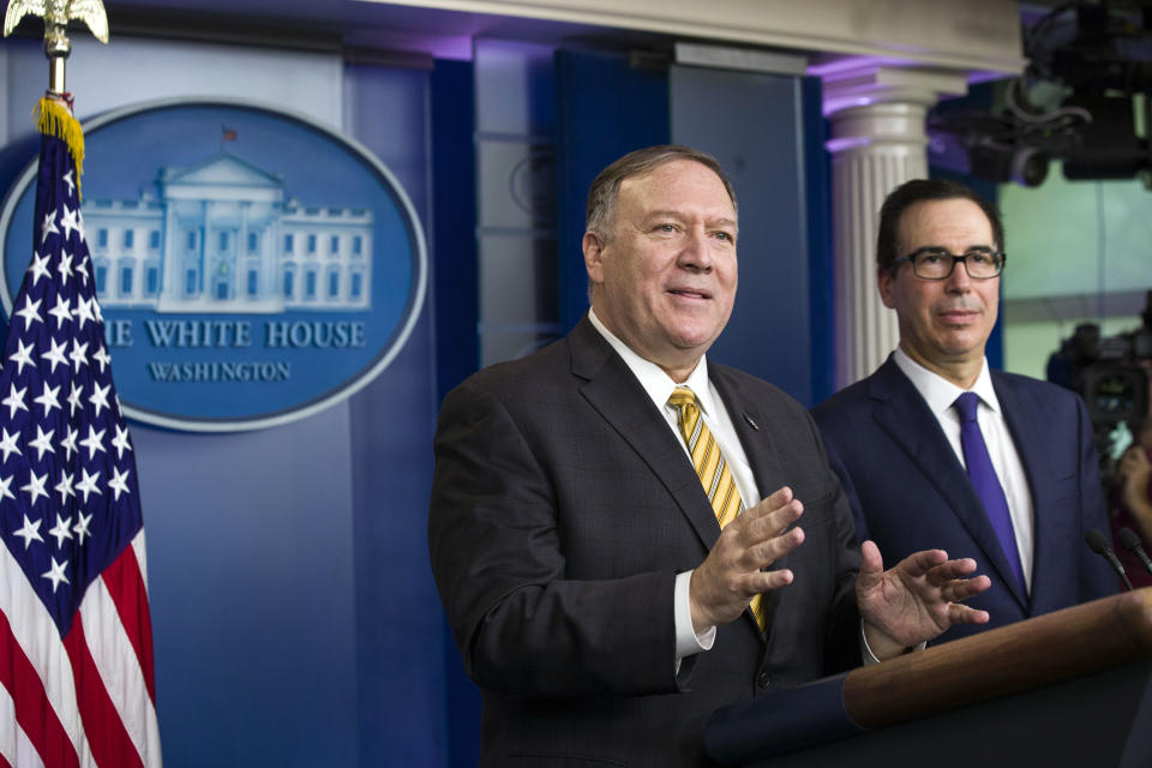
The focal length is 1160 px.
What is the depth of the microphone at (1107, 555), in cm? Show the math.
Opposite edges: (1086, 532), (1133, 587)
Actual size across the line of sight: about 9.6 cm
Size in pixels = sqrt((1133 - 1086)^2 + (587 - 532)^2) = 72 px
Depth = focal length * actual size / size in pixels = 1160 * 9.6 / 72 = 154.7 cm
